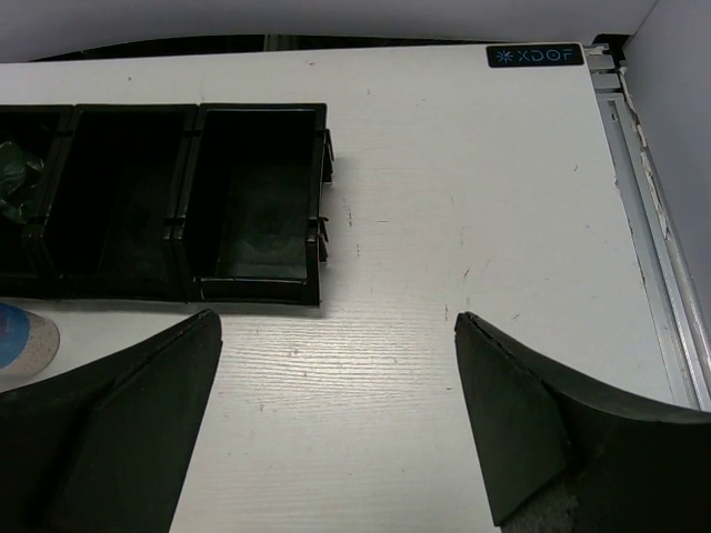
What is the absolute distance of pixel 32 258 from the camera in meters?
0.369

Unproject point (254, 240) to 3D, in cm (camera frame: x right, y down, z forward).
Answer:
(-10.0, -3.3, 43.3)

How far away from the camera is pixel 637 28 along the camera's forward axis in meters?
0.500

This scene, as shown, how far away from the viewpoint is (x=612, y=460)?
0.058 meters

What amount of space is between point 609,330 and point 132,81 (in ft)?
1.918

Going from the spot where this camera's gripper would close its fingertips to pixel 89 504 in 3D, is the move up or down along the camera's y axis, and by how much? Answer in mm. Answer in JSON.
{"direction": "down", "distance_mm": 25}

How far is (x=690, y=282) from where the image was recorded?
418 mm

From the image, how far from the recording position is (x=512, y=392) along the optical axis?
0.096 metres

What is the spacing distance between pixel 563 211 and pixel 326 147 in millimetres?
245

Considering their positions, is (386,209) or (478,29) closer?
(386,209)

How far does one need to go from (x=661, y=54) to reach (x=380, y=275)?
1.281 ft

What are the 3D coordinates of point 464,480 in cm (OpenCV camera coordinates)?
(8.9, 16.9, 35.3)

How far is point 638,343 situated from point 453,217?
20.2 cm

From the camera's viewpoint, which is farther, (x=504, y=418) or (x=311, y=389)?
(x=311, y=389)

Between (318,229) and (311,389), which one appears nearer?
(318,229)

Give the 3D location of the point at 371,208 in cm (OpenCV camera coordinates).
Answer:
(1.6, -6.6, 44.5)

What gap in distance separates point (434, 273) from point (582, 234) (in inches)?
6.00

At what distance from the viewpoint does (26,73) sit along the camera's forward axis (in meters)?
0.527

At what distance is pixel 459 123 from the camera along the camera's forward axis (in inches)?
18.74

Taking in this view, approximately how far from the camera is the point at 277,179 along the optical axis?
0.456m

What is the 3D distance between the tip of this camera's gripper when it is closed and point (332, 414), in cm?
25.1

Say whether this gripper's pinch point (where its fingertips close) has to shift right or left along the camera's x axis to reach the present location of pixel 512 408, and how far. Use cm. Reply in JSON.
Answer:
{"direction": "right", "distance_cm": 4.1}

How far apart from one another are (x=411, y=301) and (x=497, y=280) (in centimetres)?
8.4

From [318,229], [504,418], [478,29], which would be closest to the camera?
[504,418]

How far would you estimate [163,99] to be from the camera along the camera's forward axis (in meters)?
0.505

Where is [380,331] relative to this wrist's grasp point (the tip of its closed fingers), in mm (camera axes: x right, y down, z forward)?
(29, 37, 250)

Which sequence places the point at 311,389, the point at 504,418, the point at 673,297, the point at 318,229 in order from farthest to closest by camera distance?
the point at 673,297 > the point at 311,389 > the point at 318,229 > the point at 504,418
